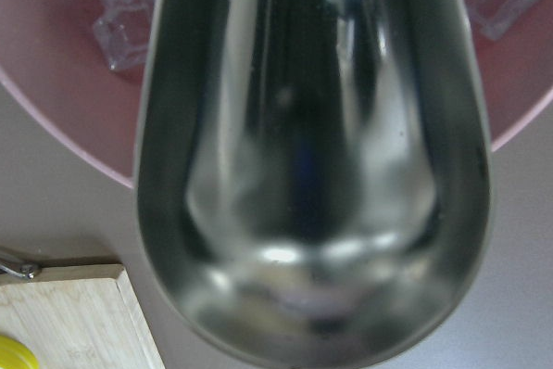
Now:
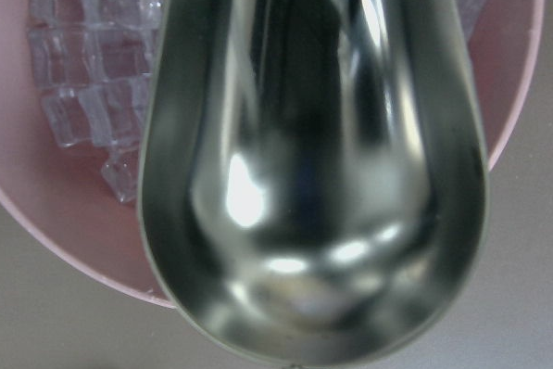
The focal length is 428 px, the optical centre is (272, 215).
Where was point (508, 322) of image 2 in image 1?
[507, 251]
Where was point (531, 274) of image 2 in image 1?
[546, 206]
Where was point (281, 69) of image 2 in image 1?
moved
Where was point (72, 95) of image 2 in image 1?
out of view
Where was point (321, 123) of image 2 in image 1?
moved
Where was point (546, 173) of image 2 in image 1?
out of view
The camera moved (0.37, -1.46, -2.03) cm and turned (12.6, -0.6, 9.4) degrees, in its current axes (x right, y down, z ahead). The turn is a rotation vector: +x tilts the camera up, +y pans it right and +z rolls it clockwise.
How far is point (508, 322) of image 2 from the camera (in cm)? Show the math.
Match in image 1: (507, 251)
Lens distortion: small
With the camera's turn undone = (507, 251) rotated by (-12.6, 0.6, -9.4) degrees = (532, 307)
Disparity in x = 532 - 508 = 24 px
Pixels from centre = 532 - 272 = 260 px
Depth = (focal length * move right - pixels from centre * move ahead) / disparity = (428 * 0.37 - 260 * (-2.03)) / 24 = (158.36 - (-527.8)) / 24 = 686.16 / 24 = 28.6 cm
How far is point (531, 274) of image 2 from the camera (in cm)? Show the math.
Match in image 1: (546, 206)
Lens distortion: small
With the camera's turn undone = (546, 206) rotated by (-12.6, 0.6, -9.4) degrees = (557, 255)
Disparity in x = 557 - 531 = 26 px
Pixels from centre = 557 - 272 = 285 px
Depth = (focal length * move right - pixels from centre * move ahead) / disparity = (428 * 0.37 - 285 * (-2.03)) / 26 = (158.36 - (-578.55)) / 26 = 736.91 / 26 = 28.3 cm
